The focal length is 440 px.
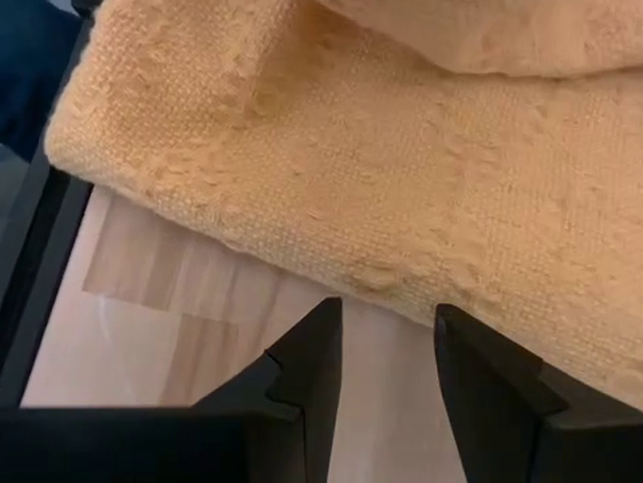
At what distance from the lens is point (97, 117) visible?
0.113 m

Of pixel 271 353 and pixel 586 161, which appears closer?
pixel 271 353

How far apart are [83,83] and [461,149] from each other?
104 millimetres

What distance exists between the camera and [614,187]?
123mm

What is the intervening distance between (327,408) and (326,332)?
1.4cm

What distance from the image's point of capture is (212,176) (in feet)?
0.389

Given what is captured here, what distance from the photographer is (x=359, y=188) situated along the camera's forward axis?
0.122 metres

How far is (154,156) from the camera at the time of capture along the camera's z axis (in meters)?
0.117

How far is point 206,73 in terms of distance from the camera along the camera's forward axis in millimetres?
119

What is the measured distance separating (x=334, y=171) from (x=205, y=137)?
3.7 cm

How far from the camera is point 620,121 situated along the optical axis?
0.418 ft

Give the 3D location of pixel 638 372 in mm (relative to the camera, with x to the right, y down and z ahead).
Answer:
(86, 35, 110)

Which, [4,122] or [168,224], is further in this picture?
[4,122]

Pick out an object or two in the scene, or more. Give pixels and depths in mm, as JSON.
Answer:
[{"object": "towel", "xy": [457, 201], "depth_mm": 121}]

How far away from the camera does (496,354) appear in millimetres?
74

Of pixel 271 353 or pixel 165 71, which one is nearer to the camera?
pixel 271 353

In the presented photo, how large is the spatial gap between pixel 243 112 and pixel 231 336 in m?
0.063

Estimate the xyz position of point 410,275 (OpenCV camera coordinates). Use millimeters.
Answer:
(24, 9, 114)
